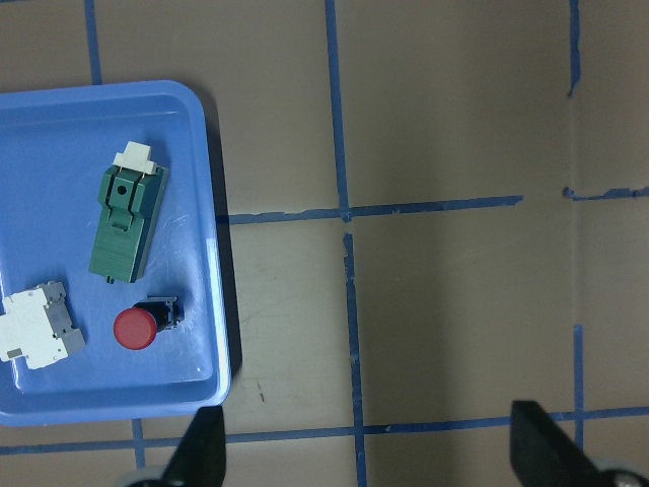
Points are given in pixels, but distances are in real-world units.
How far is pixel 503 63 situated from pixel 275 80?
228 millimetres

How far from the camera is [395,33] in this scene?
0.468 metres

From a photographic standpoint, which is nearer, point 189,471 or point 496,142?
point 189,471

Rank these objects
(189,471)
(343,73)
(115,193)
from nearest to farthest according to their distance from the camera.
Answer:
(189,471)
(115,193)
(343,73)

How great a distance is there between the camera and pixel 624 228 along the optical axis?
1.630ft

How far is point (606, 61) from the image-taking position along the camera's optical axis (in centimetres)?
47.4

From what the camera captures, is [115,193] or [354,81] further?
[354,81]

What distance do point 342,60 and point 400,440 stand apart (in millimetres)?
408

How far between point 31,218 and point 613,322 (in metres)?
0.621

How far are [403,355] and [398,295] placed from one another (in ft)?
0.217

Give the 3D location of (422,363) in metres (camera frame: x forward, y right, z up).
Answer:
(0.512, 0.097, -0.130)

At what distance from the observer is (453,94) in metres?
0.476

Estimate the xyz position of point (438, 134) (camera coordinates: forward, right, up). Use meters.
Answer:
(0.481, 0.108, 0.110)

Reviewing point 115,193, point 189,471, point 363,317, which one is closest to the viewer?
point 189,471

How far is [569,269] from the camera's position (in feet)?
1.645

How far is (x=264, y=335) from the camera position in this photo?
1.661ft

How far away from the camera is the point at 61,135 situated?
47.4cm

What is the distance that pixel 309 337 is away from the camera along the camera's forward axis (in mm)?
507

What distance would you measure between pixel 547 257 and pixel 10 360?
0.579 metres

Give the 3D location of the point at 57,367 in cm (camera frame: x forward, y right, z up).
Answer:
(50.6, -29.4, -13.3)

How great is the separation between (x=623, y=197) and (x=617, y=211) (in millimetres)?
16

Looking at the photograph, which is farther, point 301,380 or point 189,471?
point 301,380

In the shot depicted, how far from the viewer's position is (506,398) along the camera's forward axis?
0.519m
